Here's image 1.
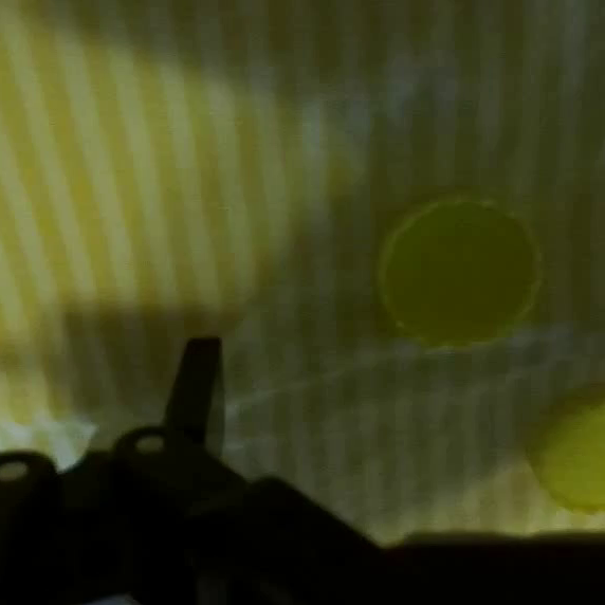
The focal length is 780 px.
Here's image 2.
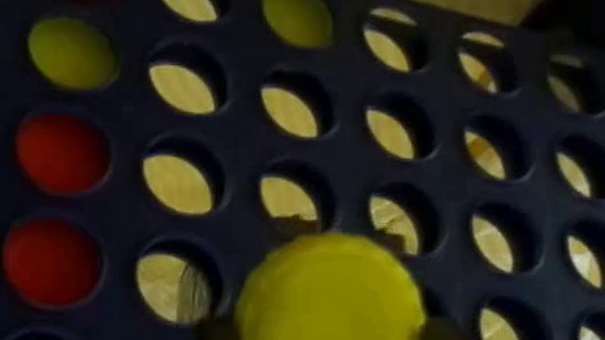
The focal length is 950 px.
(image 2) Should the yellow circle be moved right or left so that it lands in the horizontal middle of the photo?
Right.
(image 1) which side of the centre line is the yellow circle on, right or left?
Right.
